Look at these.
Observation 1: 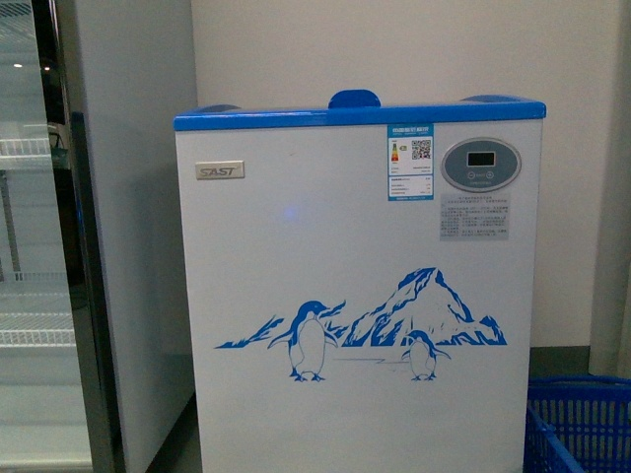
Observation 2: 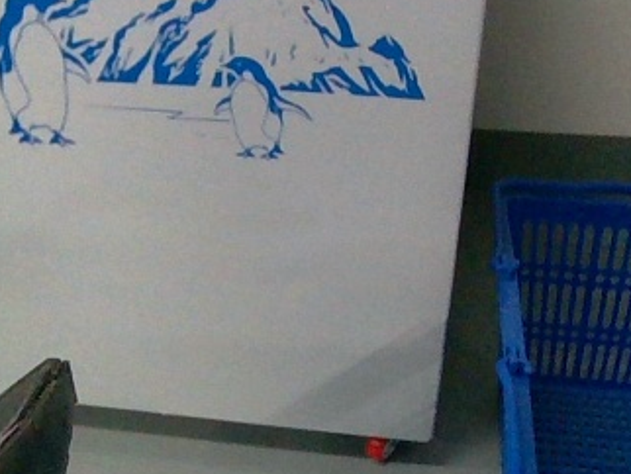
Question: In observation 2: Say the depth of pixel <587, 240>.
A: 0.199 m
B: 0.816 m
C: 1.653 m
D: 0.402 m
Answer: B

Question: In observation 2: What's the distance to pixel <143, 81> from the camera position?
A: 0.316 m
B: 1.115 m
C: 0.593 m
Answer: C

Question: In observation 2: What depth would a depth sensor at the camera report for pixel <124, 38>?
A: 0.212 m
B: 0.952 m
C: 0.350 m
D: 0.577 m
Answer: D

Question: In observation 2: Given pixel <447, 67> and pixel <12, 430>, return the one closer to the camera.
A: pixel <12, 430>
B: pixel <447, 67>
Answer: A

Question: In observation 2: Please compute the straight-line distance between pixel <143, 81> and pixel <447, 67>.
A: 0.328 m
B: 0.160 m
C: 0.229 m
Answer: C

